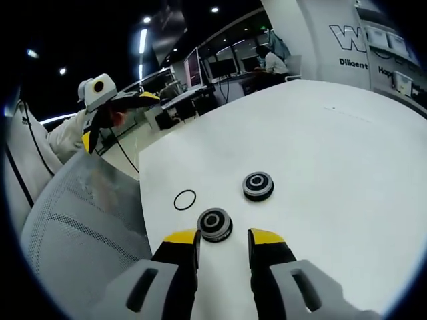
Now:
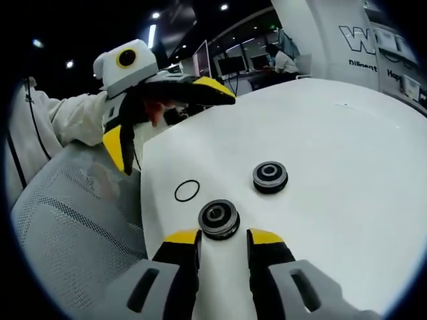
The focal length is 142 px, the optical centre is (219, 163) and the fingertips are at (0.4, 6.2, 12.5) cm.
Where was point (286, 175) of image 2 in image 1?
[272, 183]
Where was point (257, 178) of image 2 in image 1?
[246, 188]
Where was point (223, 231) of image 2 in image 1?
[219, 235]
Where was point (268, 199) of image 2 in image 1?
[257, 206]
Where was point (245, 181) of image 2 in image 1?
[236, 190]
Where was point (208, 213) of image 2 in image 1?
[205, 220]
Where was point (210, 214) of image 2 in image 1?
[207, 221]
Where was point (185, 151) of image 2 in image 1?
[180, 161]
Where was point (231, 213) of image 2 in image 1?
[224, 219]
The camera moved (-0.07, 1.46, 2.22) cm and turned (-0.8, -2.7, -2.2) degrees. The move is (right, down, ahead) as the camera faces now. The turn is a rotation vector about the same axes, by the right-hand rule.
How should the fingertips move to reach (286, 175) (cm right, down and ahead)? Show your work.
Same point in image 1: (272, 183)
Lens distortion: small
Without the rotation = (272, 183) rotated by (0.8, 2.7, 2.2) degrees = (279, 184)
Parallax in y = 184 - 175 = 9 px, too small to triangulate
Depth ~ 15.2 cm
Right of the camera ~ 7.8 cm
Down from the camera ~ 1.3 cm
From the fingertips = (right, down, depth) - fingertips = (7.8, 1.3, 15.2) - (0.4, 6.2, 12.5) = (7.4, -4.9, 2.7) cm
Between the fingers? no
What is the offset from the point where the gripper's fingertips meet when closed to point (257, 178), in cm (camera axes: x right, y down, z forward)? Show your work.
Same point in image 1: (246, 188)
Lens distortion: small
Without the rotation = (246, 188) rotated by (0.8, 2.7, 2.2) degrees = (252, 187)
Parallax in y = 187 - 178 = 9 px, too small to triangulate
Depth ~ 15.9 cm
Right of the camera = (x - centre x) * depth / focal length = (257 - 219) * 15.9 / 142 = 4.3 cm
Down from the camera = (y - centre y) * depth / focal length = (178 - 163) * 15.9 / 142 = 1.7 cm
From the fingertips = (right, down, depth) - fingertips = (4.3, 1.7, 15.9) - (0.4, 6.2, 12.5) = (3.9, -4.5, 3.4) cm
Between the fingers? no
